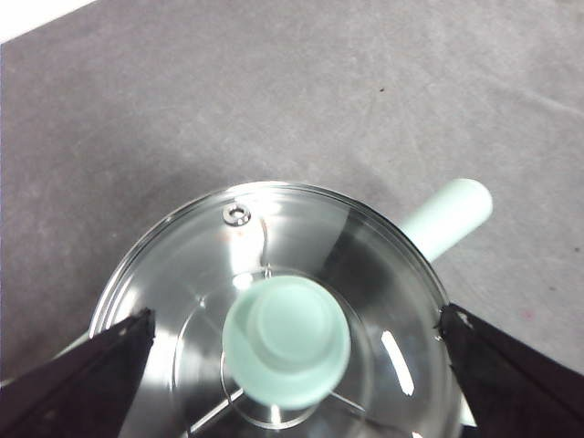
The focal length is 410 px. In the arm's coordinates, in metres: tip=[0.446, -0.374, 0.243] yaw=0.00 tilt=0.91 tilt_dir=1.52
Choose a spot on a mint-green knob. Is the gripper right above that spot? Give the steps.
Mint-green knob: at (287, 340)
Where the gripper would land: (298, 337)
Offset right in the image ≈ -0.004 m
Offset up in the image ≈ -0.001 m
Image right, in the arm's axes = (cos(yaw), sin(yaw)) = (cos(0.00), sin(0.00)) = (1.000, 0.000)
Image up, in the arm's axes = (-sin(yaw), cos(yaw)) = (0.000, 1.000)
Move = offset right * image right + offset up * image up = -0.004 * (1.000, 0.000) + (-0.001) * (0.000, 1.000) = (-0.004, -0.001) m
Goal = tip + move = (0.446, -0.374) + (-0.004, -0.001) = (0.442, -0.375) m
Length of the move = sqrt((-0.004)^2 + (-0.001)^2) = 0.004 m
Lined up (within 0.02 m)? 0.004 < 0.02, so yes
